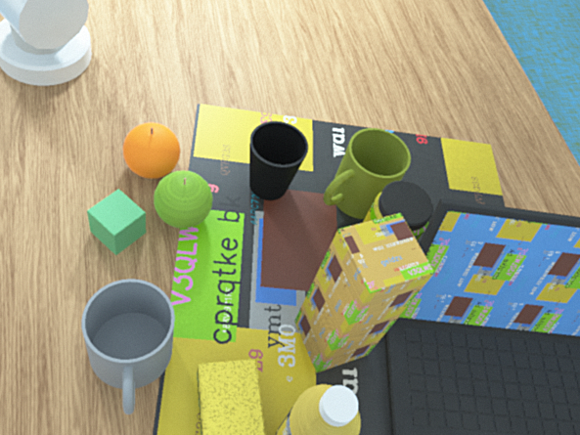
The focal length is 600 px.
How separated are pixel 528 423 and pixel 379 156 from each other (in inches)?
14.48

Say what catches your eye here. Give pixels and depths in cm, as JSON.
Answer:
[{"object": "laptop", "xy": [501, 332], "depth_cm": 72.6}, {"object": "mug", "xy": [364, 184], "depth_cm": 73.7}, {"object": "bottle", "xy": [321, 418], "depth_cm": 50.2}]

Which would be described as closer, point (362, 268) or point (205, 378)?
point (362, 268)

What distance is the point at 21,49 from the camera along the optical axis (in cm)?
80.1

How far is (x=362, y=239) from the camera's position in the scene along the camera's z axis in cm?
52.8

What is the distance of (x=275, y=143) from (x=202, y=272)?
19.1 centimetres

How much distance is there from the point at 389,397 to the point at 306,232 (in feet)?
0.742

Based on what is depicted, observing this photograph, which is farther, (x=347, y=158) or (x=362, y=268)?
(x=347, y=158)

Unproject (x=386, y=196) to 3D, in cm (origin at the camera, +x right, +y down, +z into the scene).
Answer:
(10.8, -2.3, 67.1)

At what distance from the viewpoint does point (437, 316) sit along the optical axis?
70.2cm

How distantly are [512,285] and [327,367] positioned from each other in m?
0.224

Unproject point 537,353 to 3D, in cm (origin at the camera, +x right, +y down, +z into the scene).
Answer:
(29.6, 16.3, 71.8)

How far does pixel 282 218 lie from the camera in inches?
30.38

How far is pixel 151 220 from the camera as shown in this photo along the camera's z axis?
0.735m

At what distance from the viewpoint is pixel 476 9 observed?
1114mm

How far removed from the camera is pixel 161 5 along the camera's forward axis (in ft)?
3.133

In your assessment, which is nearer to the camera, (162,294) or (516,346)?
(162,294)

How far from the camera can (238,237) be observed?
0.744m
